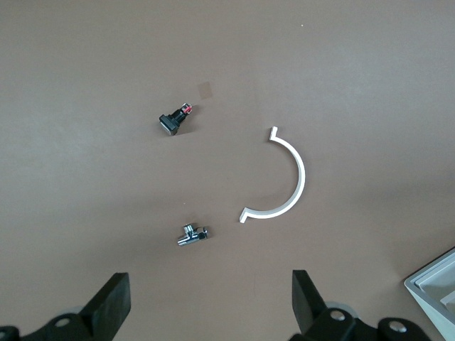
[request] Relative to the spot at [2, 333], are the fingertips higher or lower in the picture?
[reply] Higher.
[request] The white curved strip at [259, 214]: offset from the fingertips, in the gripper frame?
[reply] Right 0.068 m, down 0.050 m and forward 0.368 m.
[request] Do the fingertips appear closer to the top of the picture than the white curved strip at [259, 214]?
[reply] No.
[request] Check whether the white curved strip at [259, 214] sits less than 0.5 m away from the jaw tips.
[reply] Yes.
